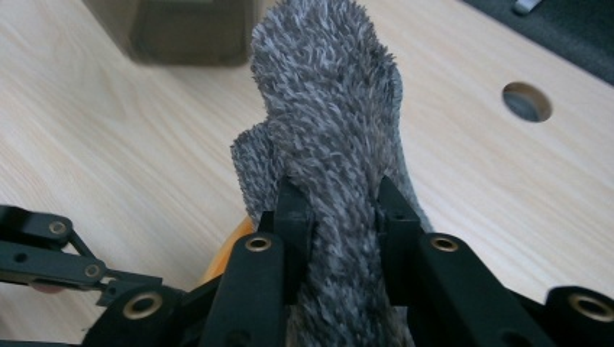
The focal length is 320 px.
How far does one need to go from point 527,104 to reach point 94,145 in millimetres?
401

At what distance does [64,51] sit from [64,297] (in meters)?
0.221

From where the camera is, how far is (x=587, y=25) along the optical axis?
1347mm

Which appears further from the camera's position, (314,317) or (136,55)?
(136,55)

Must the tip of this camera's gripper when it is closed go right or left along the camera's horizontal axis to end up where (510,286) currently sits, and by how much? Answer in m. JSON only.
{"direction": "right", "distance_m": 0.142}

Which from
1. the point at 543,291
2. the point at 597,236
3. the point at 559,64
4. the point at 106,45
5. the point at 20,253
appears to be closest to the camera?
the point at 20,253

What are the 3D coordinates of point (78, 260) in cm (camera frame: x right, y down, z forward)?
(-9.2, 3.6, 12.6)

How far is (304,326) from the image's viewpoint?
77mm

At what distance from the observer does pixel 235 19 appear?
0.246 m

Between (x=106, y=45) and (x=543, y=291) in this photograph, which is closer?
(x=543, y=291)

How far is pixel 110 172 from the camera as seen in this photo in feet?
0.797

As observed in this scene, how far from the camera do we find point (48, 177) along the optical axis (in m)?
0.237

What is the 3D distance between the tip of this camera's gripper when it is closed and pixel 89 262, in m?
0.104

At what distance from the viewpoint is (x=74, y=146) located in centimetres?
25.0

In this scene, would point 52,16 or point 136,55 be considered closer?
point 136,55

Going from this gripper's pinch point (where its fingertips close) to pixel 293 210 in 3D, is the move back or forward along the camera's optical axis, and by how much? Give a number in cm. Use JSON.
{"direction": "back", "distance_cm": 3.5}

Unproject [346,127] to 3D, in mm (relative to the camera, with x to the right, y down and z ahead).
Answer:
(11, -12, 83)

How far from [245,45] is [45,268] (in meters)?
0.222

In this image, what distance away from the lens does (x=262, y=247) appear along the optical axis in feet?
0.228

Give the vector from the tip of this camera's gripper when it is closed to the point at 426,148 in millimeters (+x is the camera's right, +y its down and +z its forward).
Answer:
(96, -29, 163)

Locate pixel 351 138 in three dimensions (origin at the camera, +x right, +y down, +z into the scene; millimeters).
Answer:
(12, -9, 83)

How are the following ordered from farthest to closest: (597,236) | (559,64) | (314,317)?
1. (559,64)
2. (597,236)
3. (314,317)

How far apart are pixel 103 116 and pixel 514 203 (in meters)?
0.352

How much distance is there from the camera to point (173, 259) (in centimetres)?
22.0

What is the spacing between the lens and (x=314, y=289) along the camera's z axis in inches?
3.02

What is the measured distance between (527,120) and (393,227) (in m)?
0.303
